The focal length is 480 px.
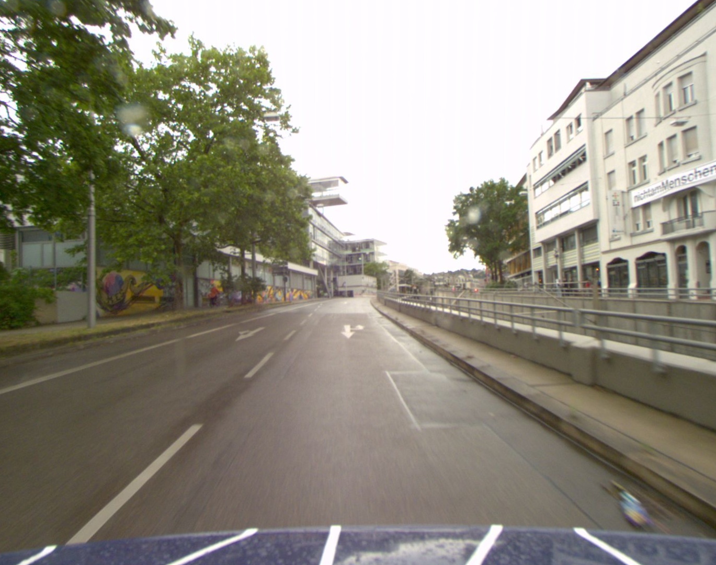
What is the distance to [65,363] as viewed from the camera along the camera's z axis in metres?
11.0

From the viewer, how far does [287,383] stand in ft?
27.2

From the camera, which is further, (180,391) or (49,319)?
(49,319)

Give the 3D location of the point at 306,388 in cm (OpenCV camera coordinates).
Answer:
(-89, 179, 796)

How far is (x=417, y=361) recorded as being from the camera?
34.6 ft

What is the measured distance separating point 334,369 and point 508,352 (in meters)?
3.43

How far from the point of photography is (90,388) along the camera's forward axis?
331 inches

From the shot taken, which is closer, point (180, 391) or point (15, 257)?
point (180, 391)

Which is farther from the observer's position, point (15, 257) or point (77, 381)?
point (15, 257)

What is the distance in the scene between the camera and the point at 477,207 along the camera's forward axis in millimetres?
73073

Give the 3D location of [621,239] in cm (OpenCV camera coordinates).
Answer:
(2082, -333, 3892)

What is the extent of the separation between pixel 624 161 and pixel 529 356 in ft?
118

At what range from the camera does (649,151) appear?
116ft

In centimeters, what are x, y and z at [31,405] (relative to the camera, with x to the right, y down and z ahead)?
(-507, 191, 710)

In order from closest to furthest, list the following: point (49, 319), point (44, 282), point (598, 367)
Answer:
point (598, 367) < point (49, 319) < point (44, 282)

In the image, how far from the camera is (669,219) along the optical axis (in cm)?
3326

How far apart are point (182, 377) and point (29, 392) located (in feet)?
8.42

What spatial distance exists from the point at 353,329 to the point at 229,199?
25.1ft

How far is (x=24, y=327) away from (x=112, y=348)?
1235cm

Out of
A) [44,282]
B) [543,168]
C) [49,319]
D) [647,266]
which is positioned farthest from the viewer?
[543,168]

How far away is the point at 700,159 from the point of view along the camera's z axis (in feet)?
97.8

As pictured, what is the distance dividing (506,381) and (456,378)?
1.28 m

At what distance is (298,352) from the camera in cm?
1232
